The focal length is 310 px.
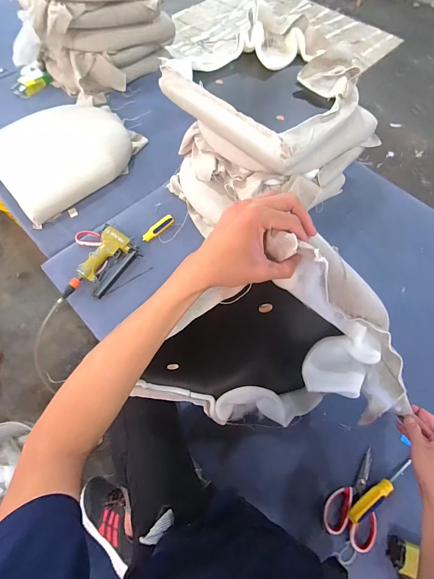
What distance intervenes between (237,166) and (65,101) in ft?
3.07

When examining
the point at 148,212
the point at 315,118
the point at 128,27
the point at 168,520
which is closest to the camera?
the point at 168,520

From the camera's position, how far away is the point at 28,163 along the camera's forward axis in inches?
39.71

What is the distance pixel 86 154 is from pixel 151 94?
482 millimetres

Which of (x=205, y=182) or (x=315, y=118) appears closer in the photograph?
(x=315, y=118)

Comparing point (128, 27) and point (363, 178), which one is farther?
point (128, 27)

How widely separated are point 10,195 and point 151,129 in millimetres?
564

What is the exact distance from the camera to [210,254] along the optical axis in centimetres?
32.3

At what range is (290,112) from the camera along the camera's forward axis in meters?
0.81

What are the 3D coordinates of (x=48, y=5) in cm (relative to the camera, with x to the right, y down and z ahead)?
(-56.8, -95.6, 103.8)

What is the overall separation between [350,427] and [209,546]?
439mm

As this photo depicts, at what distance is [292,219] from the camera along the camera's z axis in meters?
0.32

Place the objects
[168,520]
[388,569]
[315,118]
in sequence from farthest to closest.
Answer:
[315,118]
[388,569]
[168,520]

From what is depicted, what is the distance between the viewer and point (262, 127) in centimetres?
75.3

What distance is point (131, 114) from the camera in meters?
1.28

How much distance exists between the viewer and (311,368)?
0.53m

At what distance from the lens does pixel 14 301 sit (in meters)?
1.74

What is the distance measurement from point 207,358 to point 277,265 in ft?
1.36

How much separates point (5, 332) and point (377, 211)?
1.82m

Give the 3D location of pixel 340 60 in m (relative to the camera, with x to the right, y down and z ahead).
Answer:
(0.346, -0.642, 0.866)

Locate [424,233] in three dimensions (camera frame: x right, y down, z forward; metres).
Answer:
(0.638, -0.172, 0.950)

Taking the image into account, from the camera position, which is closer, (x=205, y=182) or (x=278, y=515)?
(x=278, y=515)

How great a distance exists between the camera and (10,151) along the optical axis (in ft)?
3.37
